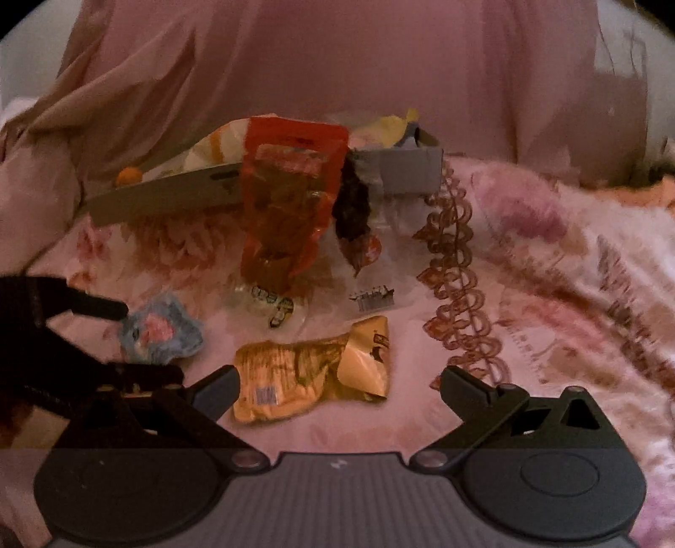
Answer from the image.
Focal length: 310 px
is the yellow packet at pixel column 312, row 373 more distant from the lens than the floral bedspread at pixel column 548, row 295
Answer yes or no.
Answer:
no
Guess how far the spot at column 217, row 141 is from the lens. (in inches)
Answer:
about 8.6 in
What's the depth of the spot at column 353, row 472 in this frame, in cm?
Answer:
about 5.2 cm
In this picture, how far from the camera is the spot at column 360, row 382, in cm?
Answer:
about 16.8 cm
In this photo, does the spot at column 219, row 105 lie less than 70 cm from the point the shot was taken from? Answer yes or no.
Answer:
yes
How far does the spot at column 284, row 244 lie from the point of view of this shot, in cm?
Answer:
about 21.9 cm
